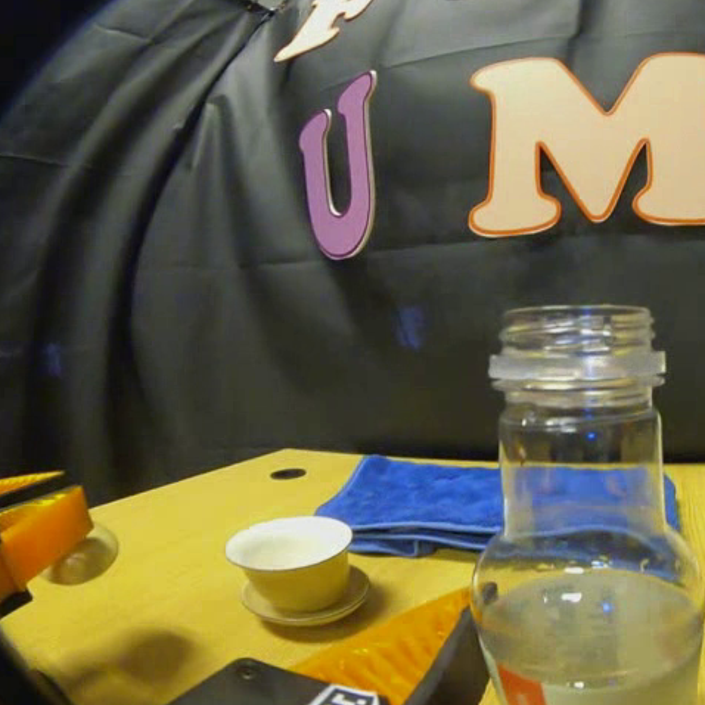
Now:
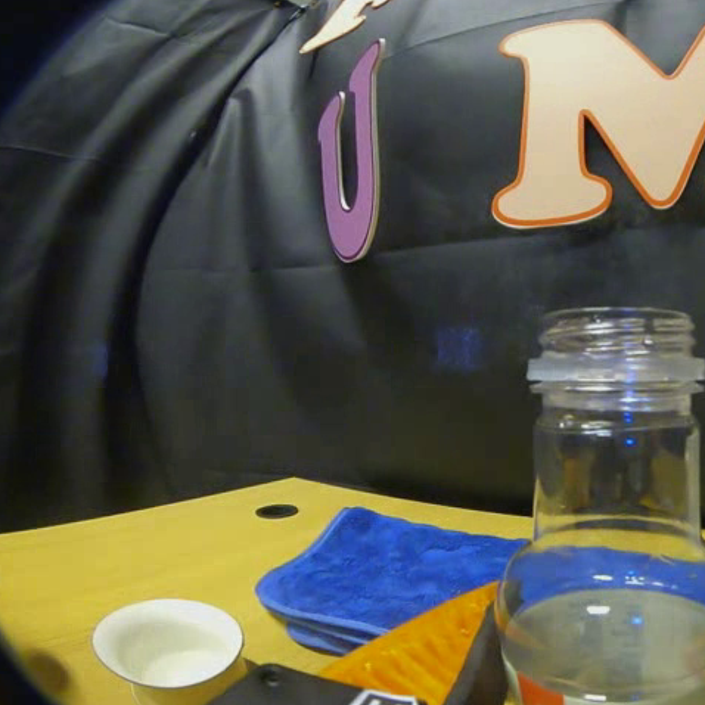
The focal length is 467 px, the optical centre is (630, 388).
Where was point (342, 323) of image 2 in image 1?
[332, 313]
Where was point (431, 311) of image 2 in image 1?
[415, 301]
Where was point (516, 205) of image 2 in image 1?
[487, 218]
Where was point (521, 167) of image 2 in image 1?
[490, 188]
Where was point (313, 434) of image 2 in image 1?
[308, 408]
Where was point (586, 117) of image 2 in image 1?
[541, 147]
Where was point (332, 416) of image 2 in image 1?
[327, 391]
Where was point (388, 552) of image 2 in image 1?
[406, 484]
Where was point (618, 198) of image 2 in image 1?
[565, 213]
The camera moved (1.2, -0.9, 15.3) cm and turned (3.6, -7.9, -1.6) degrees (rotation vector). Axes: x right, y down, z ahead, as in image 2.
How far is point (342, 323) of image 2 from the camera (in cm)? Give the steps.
In image 1: (332, 313)
Lens distortion: too large to triangulate
Depth ≈ 51.9 cm
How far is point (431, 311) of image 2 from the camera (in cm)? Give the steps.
In image 1: (415, 301)
Lens distortion: too large to triangulate
Depth ≈ 48.5 cm
